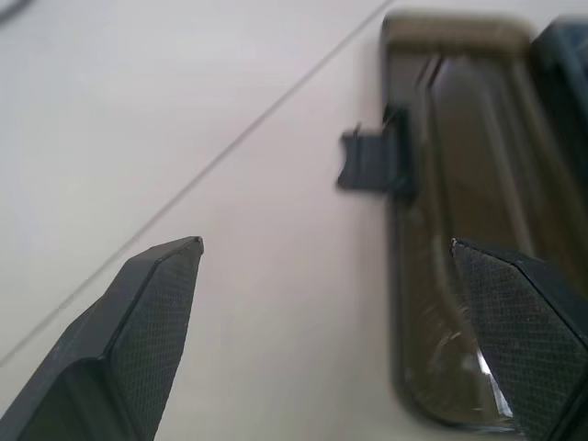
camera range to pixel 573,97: 0.160 m
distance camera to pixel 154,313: 0.069 m
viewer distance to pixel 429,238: 0.133 m
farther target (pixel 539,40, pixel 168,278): pixel 539,40
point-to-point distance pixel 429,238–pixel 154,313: 0.100 m
